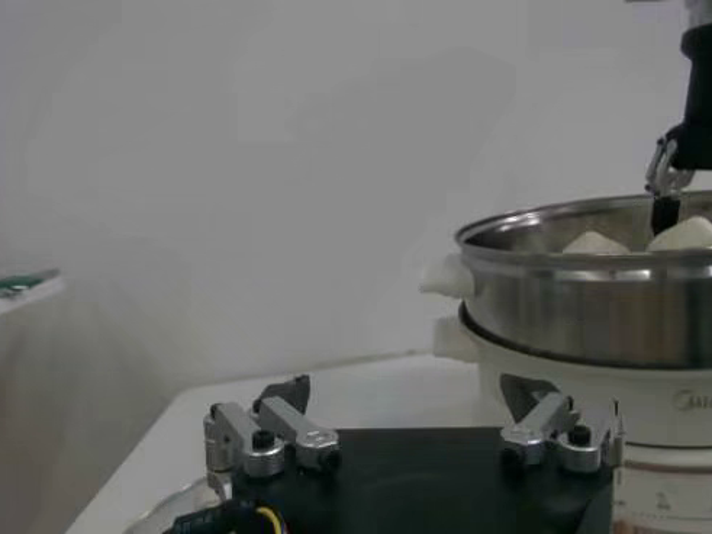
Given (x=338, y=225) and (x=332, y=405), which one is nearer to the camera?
(x=332, y=405)

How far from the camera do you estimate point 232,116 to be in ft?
2.201

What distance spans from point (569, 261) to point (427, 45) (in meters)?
0.467

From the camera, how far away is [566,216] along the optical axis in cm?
49.5

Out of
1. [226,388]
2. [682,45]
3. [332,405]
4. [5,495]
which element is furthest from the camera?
[5,495]

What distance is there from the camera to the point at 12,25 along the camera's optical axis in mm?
653

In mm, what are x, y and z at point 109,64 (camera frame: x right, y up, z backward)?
(-333, 273, -661)

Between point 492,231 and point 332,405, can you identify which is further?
point 332,405

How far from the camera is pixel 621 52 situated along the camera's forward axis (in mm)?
643

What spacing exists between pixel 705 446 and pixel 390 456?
9.61 inches

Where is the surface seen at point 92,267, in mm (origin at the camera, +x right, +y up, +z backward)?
(-385, -1, -714)

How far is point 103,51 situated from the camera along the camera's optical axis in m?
0.658

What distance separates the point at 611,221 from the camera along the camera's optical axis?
0.492m

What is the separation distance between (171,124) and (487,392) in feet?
1.810

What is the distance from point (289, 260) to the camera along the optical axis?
0.707 meters

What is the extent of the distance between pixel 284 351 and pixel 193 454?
0.718 feet

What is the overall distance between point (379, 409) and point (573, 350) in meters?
0.322

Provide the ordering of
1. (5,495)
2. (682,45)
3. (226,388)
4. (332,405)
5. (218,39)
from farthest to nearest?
(5,495) → (226,388) → (218,39) → (332,405) → (682,45)

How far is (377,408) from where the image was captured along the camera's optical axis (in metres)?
0.579

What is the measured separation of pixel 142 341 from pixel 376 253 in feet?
1.238

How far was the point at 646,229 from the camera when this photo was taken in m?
0.478

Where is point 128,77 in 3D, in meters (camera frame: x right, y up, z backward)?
(-0.309, 0.257, -0.664)

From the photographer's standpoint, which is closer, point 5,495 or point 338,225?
point 338,225
